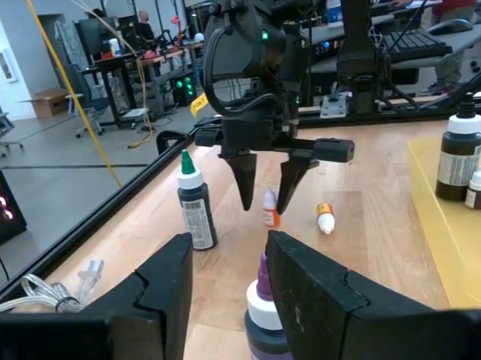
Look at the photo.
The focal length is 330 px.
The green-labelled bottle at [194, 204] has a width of 3cm.
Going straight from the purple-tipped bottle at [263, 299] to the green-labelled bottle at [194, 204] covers 16cm.
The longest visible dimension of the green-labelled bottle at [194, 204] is 12cm.
